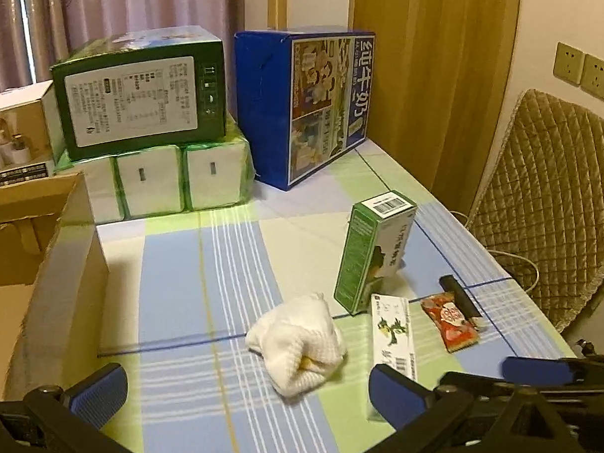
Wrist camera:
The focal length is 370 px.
- How wide do my fingers need to spread to hold the cloth at (299, 343)? No need to be exact.
- ~6 cm.
- Tell me which of the cloth at (299, 343) and the blue box at (304, 84) sits nearer to the lens.
- The cloth.
- distance the cardboard box at (132, 91) and the cloth at (299, 343)
No need to be exact.
- ~33 cm.
